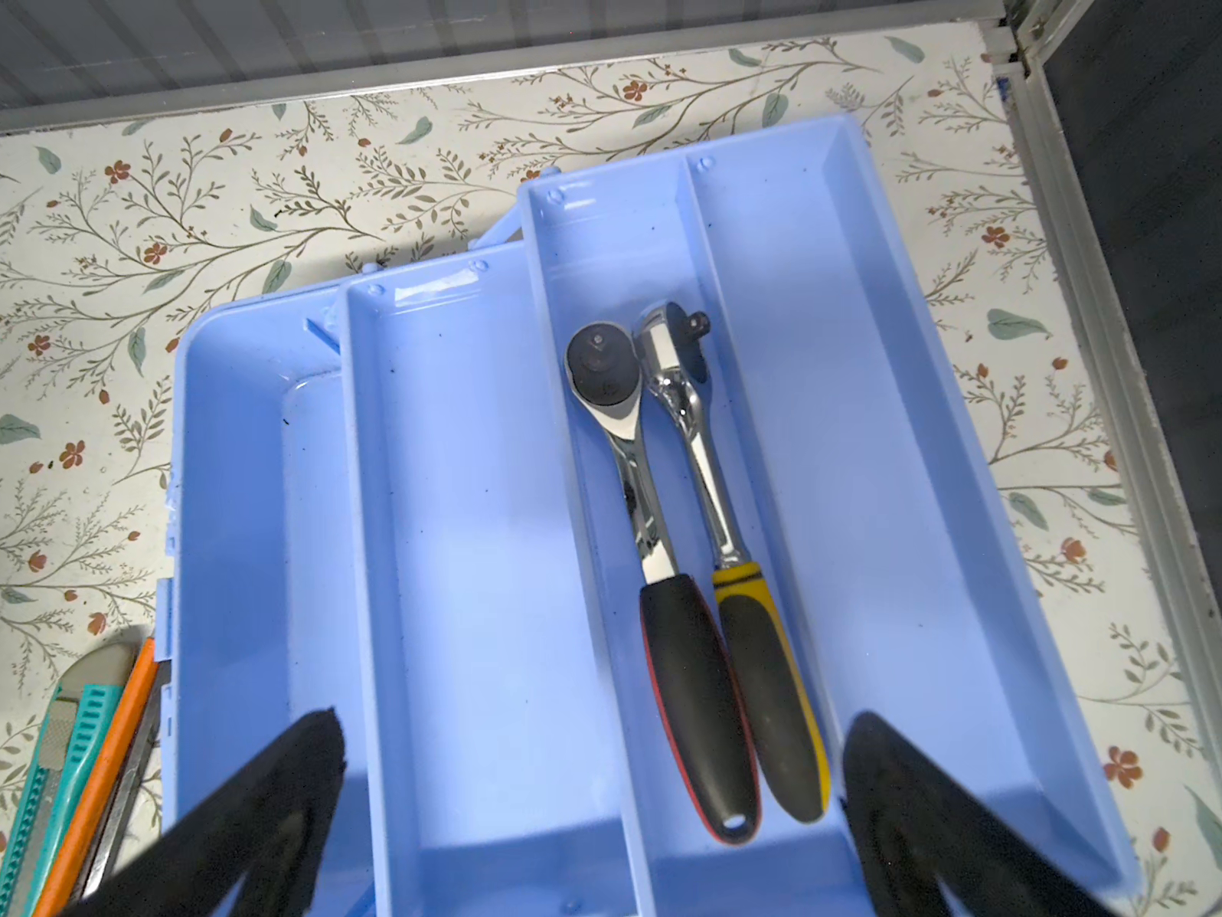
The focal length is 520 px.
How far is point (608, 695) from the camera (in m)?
0.14
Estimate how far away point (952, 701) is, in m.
0.15
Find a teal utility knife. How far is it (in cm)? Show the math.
Position in the image: (91, 687)
Edge pixels: (29, 769), (82, 791)
Span in the image = sqrt((82 - 29)^2 + (791 - 769)^2) = 57 px
True span: about 3.0 cm
Depth = focal length * true span / span in the image = 520 * 3.0 / 57 = 27.4 cm
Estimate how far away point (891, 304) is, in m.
0.17
